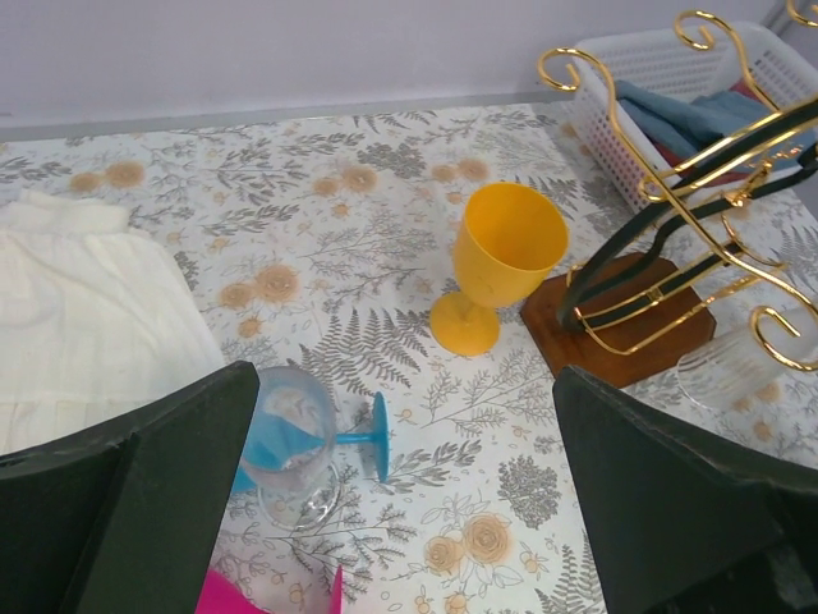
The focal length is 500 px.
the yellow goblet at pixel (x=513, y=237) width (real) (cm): 7
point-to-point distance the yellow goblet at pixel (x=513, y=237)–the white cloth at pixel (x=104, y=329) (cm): 36
